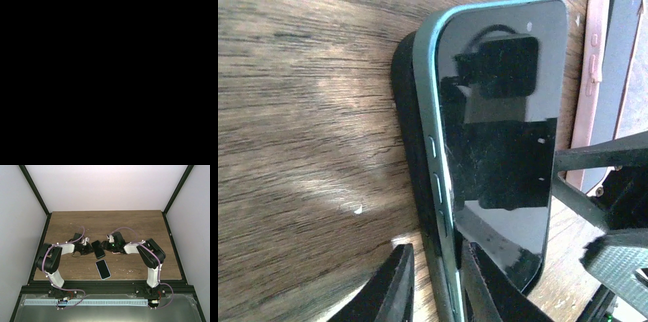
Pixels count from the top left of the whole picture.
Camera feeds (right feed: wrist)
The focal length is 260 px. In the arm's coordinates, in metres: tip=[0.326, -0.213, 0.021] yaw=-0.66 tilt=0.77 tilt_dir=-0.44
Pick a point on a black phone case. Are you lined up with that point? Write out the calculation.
Black phone case: at (403, 100)
Where the gripper would land if lowered vertically: (423, 249)
Gap right in the image ~ -0.007 m
Gap up in the image ~ 0.056 m
Image right, in the arm's axes = (cos(yaw), sin(yaw)) = (cos(-0.66), sin(-0.66)) = (0.790, -0.613)
Image up, in the arm's axes = (-sin(yaw), cos(yaw)) = (0.613, 0.790)
Move = gap right * image right + gap up * image up = -0.007 * (0.790, -0.613) + 0.056 * (0.613, 0.790) = (0.029, 0.049) m
New position = tip + move = (0.326, -0.213) + (0.029, 0.049) = (0.355, -0.164) m
Length of the move = sqrt(0.029**2 + 0.049**2) = 0.057 m
Lined up (within 0.02 m)? 0.057 >= 0.02, so no
